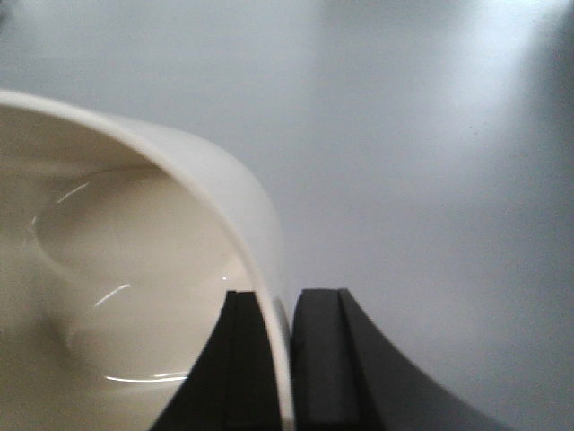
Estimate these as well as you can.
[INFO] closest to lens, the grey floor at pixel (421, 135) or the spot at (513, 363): The spot at (513, 363)
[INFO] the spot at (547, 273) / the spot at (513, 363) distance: 0.27m
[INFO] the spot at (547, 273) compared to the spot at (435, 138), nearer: The spot at (547, 273)
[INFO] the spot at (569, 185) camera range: 1.30m
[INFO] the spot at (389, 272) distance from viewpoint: 1.18m
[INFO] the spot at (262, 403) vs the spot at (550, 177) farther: The spot at (550, 177)
